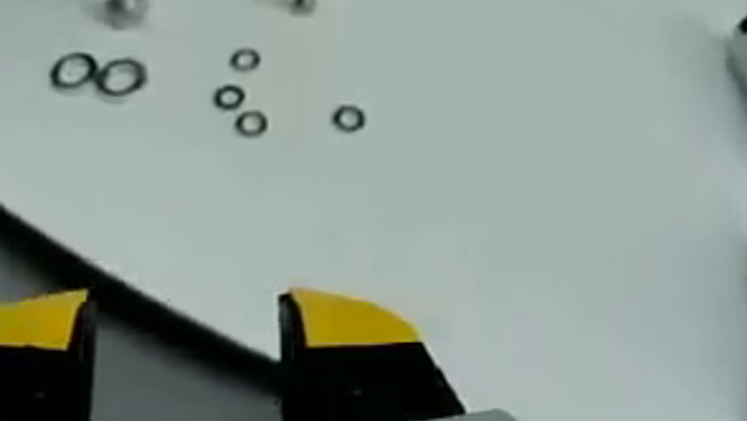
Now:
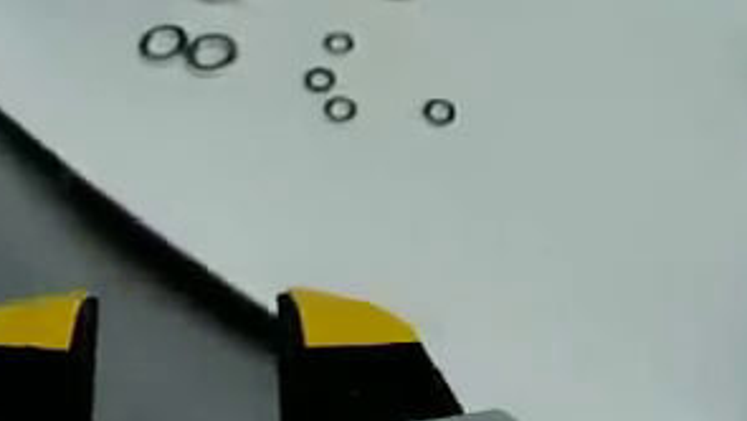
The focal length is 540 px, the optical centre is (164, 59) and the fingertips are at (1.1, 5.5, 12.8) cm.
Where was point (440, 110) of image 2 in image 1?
[350, 117]
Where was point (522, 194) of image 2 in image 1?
[440, 188]
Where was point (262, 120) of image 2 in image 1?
[173, 141]
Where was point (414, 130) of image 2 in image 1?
[325, 138]
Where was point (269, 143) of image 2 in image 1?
[181, 163]
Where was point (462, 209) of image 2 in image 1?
[380, 208]
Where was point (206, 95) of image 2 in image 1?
[117, 120]
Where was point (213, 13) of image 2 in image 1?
[121, 39]
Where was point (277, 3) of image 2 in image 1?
[183, 25]
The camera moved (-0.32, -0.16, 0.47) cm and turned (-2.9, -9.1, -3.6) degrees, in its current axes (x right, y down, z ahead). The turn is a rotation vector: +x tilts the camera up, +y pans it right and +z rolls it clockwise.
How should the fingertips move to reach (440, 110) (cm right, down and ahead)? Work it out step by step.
In image 1: (350, 117)
Lens distortion: too large to triangulate
Depth ≈ 27.8 cm
Right of the camera ≈ 15.7 cm
Down from the camera ≈ 2.9 cm
From the fingertips = (right, down, depth) − fingertips = (15.7, 2.9, 27.8) − (1.1, 5.5, 12.8) = (14.6, -2.6, 15.0) cm
Between the fingers? no
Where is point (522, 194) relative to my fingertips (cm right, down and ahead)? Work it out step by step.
In image 1: (440, 188)
Lens distortion: too large to triangulate
Depth ≈ 22.9 cm
Right of the camera ≈ 18.6 cm
Down from the camera ≈ 7.0 cm
From the fingertips = (right, down, depth) − fingertips = (18.6, 7.0, 22.9) − (1.1, 5.5, 12.8) = (17.5, 1.5, 10.1) cm
Between the fingers? no
